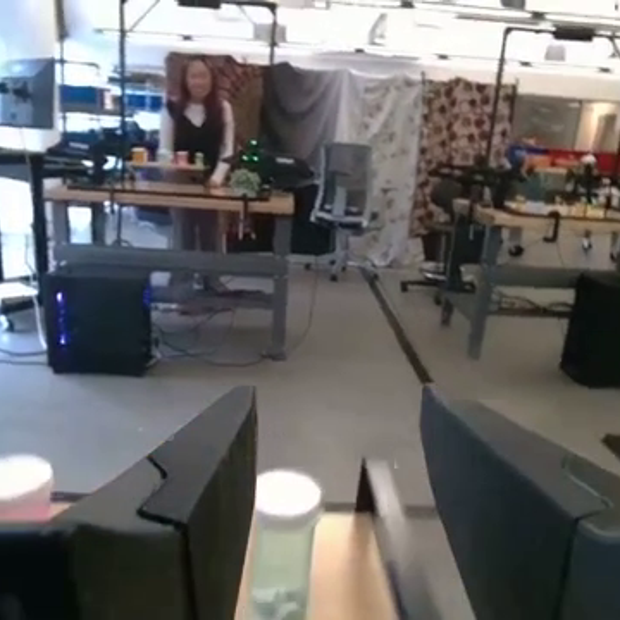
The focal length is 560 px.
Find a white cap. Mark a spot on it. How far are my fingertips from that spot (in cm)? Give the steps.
Where the fingertips would meet: pixel (349, 406), depth ≈ 10.9 cm
White cap: pixel (290, 491), depth ≈ 19.7 cm
Ahead = object depth - fingertip depth = 19.7 - 10.9 = 8.8 cm
Right of the fingertips ≈ -1.2 cm
Down from the fingertips ≈ 4.5 cm
Straight-line distance = sqrt(ahead^2 + right^2 + down^2) = sqrt(8.8^2 + (-1.2)^2 + 4.5^2) = 10.0 cm
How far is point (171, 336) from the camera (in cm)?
315.4
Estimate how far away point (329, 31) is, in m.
4.239
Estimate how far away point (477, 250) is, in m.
3.683
